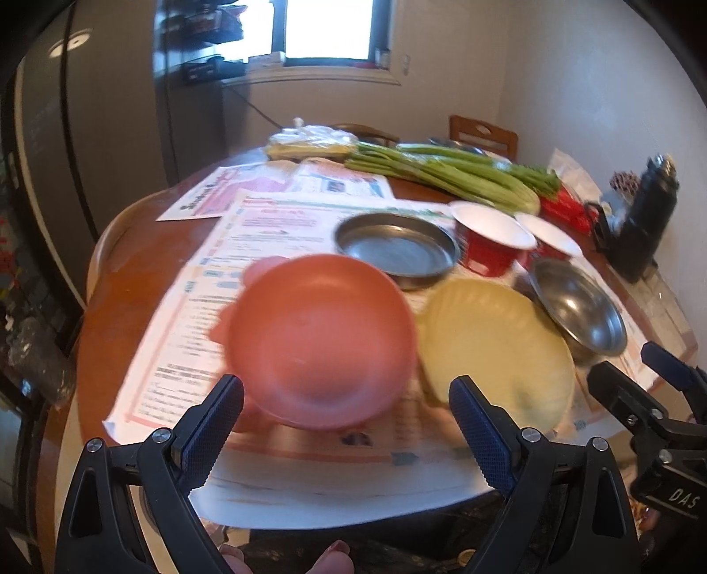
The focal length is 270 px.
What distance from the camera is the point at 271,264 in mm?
234

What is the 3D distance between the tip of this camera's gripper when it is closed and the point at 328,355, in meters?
0.062

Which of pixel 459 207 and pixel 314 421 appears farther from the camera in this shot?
pixel 459 207

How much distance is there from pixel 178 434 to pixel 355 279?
185 millimetres

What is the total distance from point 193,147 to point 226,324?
105.8 centimetres

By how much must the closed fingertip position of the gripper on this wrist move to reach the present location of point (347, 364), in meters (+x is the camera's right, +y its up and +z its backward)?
(-0.001, -0.008, -0.056)

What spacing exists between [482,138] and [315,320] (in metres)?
1.420

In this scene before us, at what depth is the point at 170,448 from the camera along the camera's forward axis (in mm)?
60

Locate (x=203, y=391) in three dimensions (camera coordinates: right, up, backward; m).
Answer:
(-0.102, -0.063, -0.165)

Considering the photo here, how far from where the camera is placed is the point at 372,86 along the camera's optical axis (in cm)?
107.3

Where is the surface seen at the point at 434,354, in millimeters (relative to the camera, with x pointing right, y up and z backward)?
(64, -39, -197)

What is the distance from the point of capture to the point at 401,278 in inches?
9.35

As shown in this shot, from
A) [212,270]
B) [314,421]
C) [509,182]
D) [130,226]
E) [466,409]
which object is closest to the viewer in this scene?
[466,409]

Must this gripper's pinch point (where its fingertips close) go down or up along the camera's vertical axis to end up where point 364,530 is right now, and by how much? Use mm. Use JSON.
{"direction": "down", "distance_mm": 90}

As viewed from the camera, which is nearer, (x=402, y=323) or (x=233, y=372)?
(x=233, y=372)

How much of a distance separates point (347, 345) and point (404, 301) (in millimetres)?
54

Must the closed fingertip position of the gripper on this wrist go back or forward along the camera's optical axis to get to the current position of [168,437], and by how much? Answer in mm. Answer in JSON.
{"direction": "back", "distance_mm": 67}

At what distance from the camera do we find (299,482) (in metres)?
0.130

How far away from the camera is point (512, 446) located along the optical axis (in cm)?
6.2

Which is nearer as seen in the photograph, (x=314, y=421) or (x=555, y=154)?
(x=314, y=421)

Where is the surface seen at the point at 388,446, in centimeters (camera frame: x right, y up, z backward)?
(2.4, -8.9, -15.1)

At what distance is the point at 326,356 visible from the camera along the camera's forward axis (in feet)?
0.623

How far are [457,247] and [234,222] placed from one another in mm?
278

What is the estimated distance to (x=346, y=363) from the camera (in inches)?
7.35

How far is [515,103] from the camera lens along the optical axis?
978mm

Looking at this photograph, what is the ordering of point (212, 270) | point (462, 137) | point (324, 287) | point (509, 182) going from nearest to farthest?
1. point (324, 287)
2. point (212, 270)
3. point (509, 182)
4. point (462, 137)

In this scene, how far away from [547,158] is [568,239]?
40.95 inches
